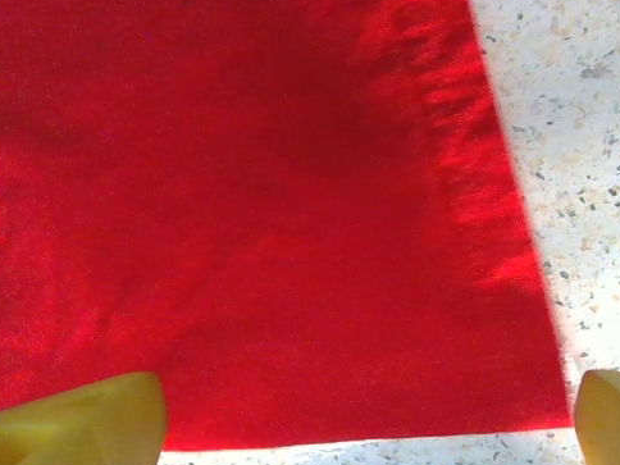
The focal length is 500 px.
The arm brings its fingertips to the red cloth seen at (x=233, y=186) by translating the gripper 0.04 m left, 0.01 m up and 0.09 m forward.
